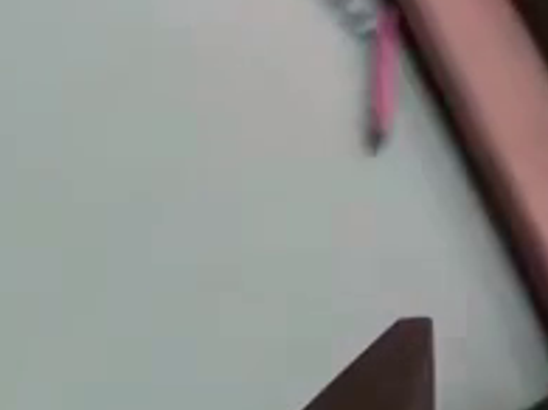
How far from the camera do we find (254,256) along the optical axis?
0.345 m

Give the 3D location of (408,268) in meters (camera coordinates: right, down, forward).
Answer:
(0.061, 0.028, 0.407)

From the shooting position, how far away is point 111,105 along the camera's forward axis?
33.0 centimetres

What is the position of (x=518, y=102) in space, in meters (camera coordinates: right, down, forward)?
(0.668, -0.282, 2.435)

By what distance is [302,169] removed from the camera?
0.384 metres

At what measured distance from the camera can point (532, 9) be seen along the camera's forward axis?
105.02 inches

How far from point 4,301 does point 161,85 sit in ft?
0.358

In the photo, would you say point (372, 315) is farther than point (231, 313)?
Yes

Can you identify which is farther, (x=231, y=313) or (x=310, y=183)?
(x=310, y=183)

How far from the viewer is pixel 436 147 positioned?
18.20 inches

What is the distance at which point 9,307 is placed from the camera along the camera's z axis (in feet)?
0.903

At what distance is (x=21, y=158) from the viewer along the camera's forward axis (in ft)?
0.980

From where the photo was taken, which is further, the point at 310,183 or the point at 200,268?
the point at 310,183

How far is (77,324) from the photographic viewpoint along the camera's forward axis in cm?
28.6

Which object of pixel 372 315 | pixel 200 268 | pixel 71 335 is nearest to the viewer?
pixel 71 335

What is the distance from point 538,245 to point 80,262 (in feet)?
0.842

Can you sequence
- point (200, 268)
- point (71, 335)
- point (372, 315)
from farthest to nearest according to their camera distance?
point (372, 315) > point (200, 268) > point (71, 335)

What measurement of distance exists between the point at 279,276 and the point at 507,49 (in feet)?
7.544

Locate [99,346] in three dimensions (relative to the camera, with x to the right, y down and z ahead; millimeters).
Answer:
(-50, 42, 288)

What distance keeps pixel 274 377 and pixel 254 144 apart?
0.095 meters

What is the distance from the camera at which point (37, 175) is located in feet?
0.982

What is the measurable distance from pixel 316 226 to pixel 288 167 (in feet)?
0.087

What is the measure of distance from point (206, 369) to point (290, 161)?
0.346 ft
